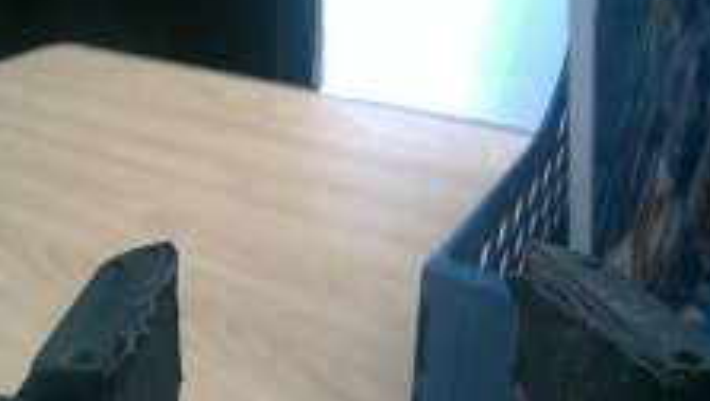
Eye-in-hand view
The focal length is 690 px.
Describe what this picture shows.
A pale wood-grain tabletop is seen between two dark gripper fingers, with a blue basket with slotted sides on the right and a panel with a dark, colourful pattern and a pale edge beside it.
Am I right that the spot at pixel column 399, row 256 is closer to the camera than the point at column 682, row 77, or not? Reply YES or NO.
NO
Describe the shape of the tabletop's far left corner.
It is rounded.
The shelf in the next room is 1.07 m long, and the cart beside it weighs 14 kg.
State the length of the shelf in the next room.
1.07 m
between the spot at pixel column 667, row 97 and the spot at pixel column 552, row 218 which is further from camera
The spot at pixel column 552, row 218 is the farther one.
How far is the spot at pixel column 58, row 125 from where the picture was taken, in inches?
Depth: 19.4in.
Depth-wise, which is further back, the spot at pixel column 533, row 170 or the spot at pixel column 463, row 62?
The spot at pixel column 463, row 62 is the more distant one.
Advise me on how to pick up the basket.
Grip it firmly by its rim and lift it slowly, keeping it level.
